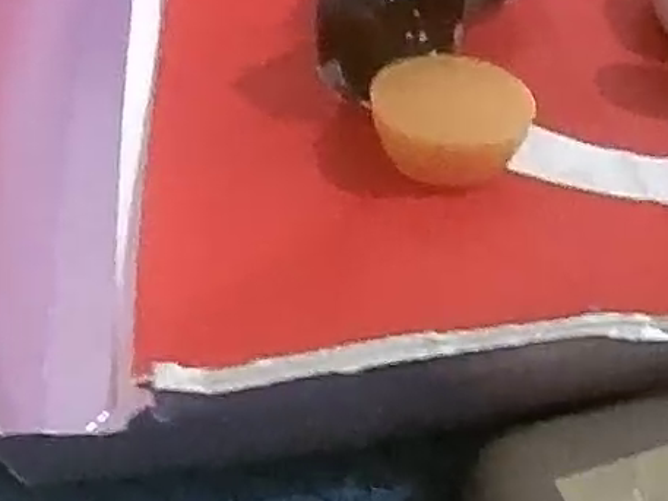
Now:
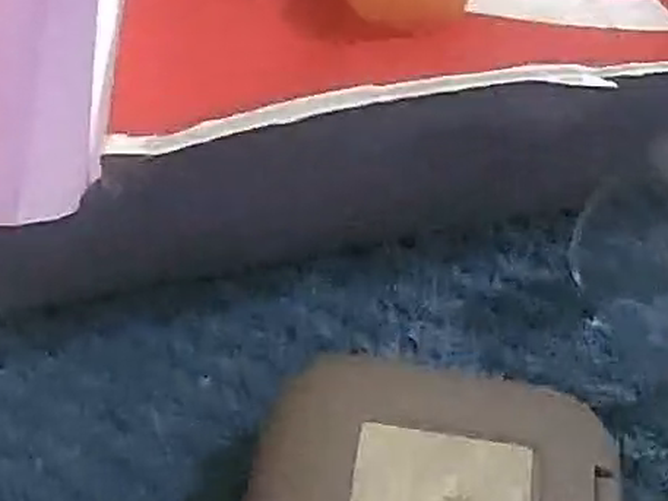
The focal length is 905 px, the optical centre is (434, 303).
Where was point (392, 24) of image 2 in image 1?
[431, 181]
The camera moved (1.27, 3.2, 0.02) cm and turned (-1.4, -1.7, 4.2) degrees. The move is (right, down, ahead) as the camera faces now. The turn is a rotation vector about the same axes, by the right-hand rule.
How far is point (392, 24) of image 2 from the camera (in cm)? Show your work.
In image 1: (431, 181)
Lens distortion: too large to triangulate
Depth by eye ≈ 20.2 cm
